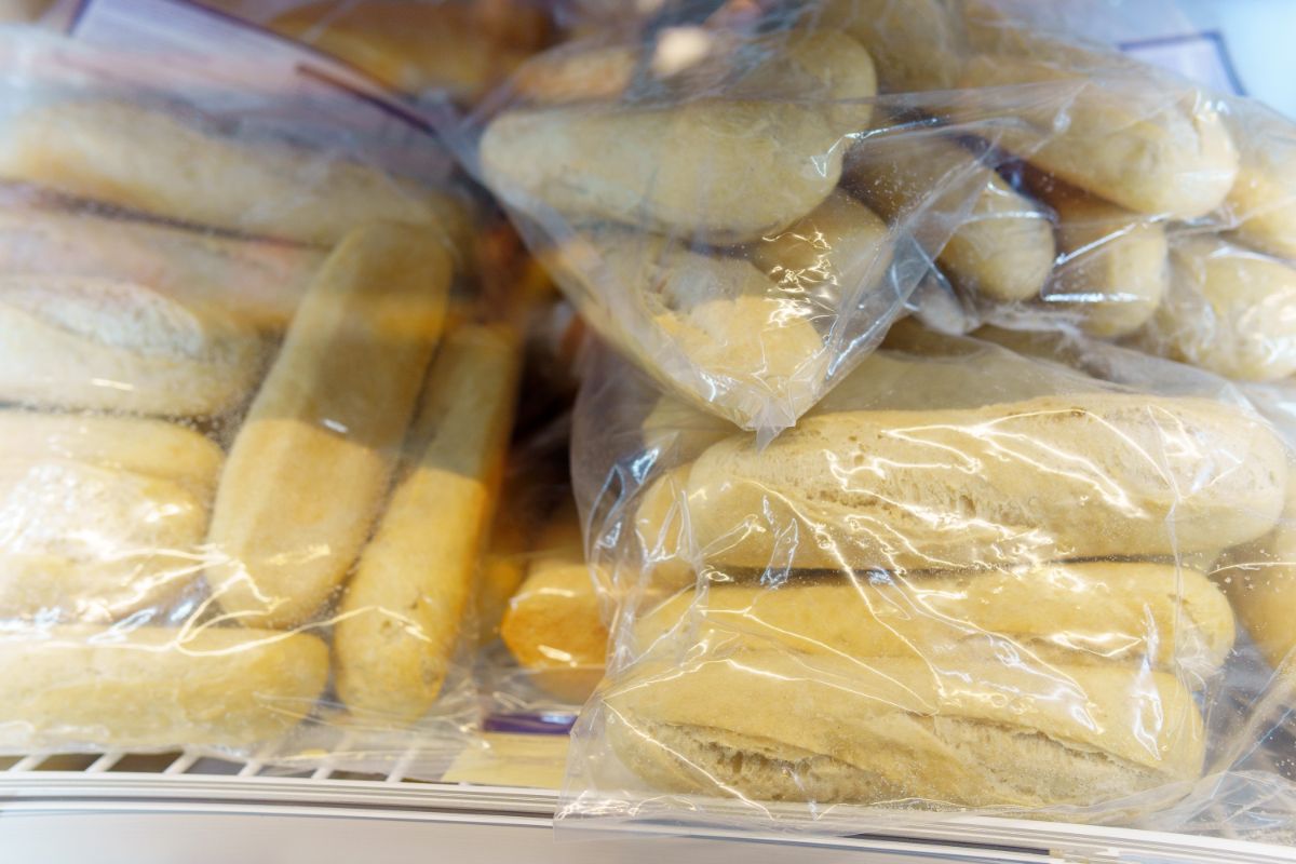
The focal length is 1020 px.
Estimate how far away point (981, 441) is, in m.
0.347
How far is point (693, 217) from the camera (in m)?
0.380
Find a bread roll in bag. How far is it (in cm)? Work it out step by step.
Pixel: (328, 427)
Edge pixels: (246, 621), (409, 228)
Apparent span = √((409 - 246)² + (621 - 228)²) = 425 px
True span ≈ 18.4 cm
Depth = focal length × true span / apparent span = 1020 × 18.4 / 425 = 44.2 cm
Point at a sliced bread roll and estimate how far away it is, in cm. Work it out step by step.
Pixel: (903, 728)
Edge pixels: (608, 723), (1204, 739)
Apparent span = √((1204 - 608)² + (739 - 723)²) = 596 px
True span ≈ 19.2 cm
Depth = focal length × true span / apparent span = 1020 × 19.2 / 596 = 32.9 cm
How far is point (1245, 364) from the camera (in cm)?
40.9
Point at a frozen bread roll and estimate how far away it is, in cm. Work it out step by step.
Pixel: (979, 486)
Edge pixels: (636, 517), (1284, 466)
Apparent span = √((1284 - 636)² + (517 - 466)²) = 650 px
True span ≈ 22.0 cm
Depth = focal length × true span / apparent span = 1020 × 22.0 / 650 = 34.5 cm
